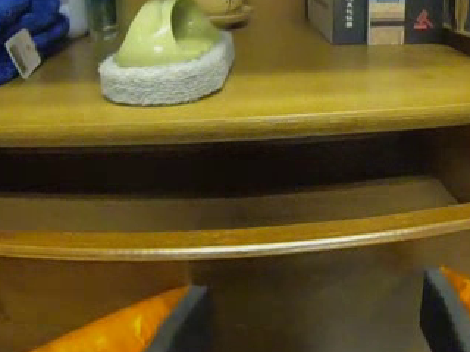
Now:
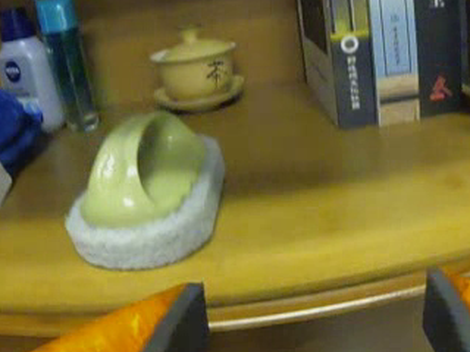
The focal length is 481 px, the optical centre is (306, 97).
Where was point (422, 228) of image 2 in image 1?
[394, 94]
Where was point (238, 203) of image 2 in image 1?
[245, 75]
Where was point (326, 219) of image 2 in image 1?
[316, 86]
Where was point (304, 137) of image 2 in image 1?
[302, 50]
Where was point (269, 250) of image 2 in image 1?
[268, 99]
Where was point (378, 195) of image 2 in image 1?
[360, 78]
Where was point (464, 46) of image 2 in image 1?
out of view
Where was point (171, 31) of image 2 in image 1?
out of view
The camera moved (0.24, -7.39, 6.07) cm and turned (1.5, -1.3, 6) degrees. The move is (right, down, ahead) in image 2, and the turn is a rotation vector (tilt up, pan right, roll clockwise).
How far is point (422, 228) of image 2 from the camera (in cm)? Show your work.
In image 1: (394, 94)
Lens distortion: too large to triangulate
Depth by eye ≈ 22.4 cm
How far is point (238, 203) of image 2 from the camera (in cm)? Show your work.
In image 1: (245, 75)
Lens distortion: too large to triangulate
Depth by eye ≈ 27.0 cm
